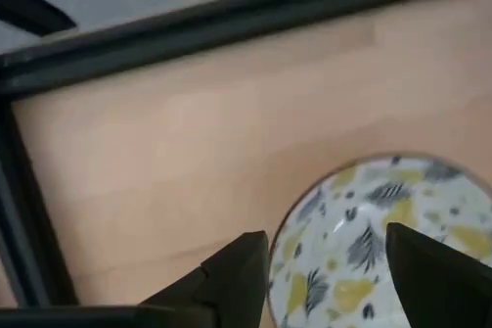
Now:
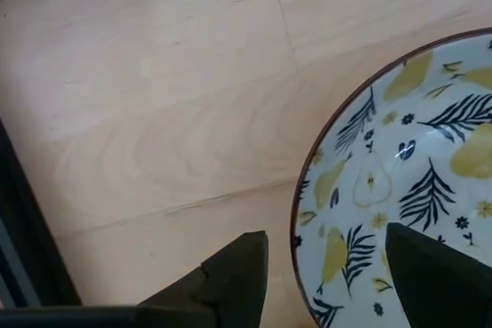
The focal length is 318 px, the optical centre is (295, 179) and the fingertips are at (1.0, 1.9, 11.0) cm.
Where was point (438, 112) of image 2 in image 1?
[371, 192]
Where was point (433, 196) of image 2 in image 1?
[371, 247]
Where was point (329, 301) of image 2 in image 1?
[292, 327]
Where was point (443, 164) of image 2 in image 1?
[377, 224]
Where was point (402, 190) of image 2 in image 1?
[348, 242]
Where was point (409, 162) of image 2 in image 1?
[353, 222]
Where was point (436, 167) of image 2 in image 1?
[373, 226]
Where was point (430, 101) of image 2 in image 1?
[364, 186]
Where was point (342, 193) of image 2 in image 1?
[304, 246]
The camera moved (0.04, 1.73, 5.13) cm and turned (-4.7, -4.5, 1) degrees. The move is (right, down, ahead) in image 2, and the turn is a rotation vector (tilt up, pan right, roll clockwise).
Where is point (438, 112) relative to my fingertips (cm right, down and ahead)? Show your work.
Match in image 1: (371, 192)
Lens distortion: small
Without the rotation = (371, 192) rotated by (4.7, 4.5, -1) degrees = (398, 164)
Shift in y = 164 - 112 = 52 px
Pixels from centre = 164 - 179 = -15 px
Depth = (focal length · move down - pixels from centre · move ahead) / shift = (318 · 1.73 - (-15) · 5.13) / 52 = (550.14 - (-76.95)) / 52 = 627.09 / 52 = 12.1 cm
Right of the camera = (x - centre x) · depth / focal length = (438 - 295) · 12.1 / 318 = 5.4 cm
Down from the camera = (y - centre y) · depth / focal length = (112 - 179) · 12.1 / 318 = -2.5 cm
Offset = (right, down, depth) - fingertips = (5.4, -2.5, 12.1) - (1.0, 1.9, 11.0) = (4.4, -4.4, 1.1) cm
Would closing now pinch that exact spot? no
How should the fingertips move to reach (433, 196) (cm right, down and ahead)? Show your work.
Match in image 1: (371, 247)
Lens distortion: small
Without the rotation = (371, 247) rotated by (4.7, 4.5, -1) degrees = (398, 220)
Shift in x = 398 - 433 = -35 px
Pixels from centre = 398 - 295 = 103 px
Depth = (focal length · move right - pixels from centre · move ahead) / shift = (318 · 0.04 - 103 · 5.13) / (-35) = (12.72 - 528.39) / (-35) = -515.67 / (-35) = 14.7 cm
Right of the camera = (x - centre x) · depth / focal length = (433 - 295) · 14.7 / 318 = 6.4 cm
Down from the camera = (y - centre y) · depth / focal length = (196 - 179) · 14.7 / 318 = 0.8 cm
Offset = (right, down, depth) - fingertips = (6.4, 0.8, 14.7) - (1.0, 1.9, 11.0) = (5.4, -1.1, 3.7) cm
Would closing now pinch that exact spot? no
